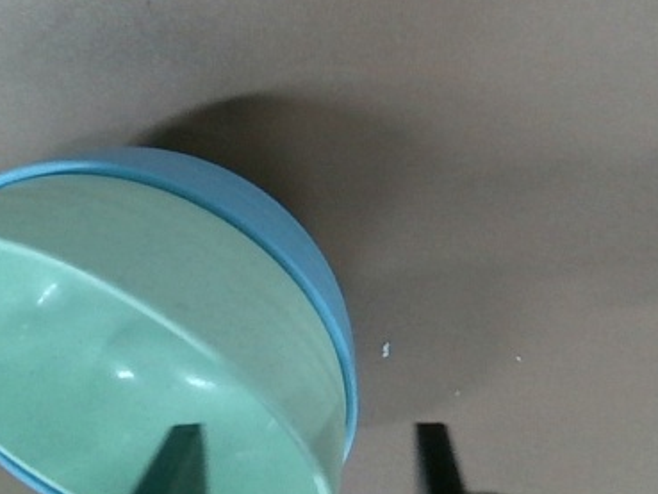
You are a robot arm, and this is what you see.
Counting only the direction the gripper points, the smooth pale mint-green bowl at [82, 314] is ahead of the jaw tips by 7.3 cm.
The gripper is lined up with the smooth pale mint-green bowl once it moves 8.1 cm left and 1.5 cm up.
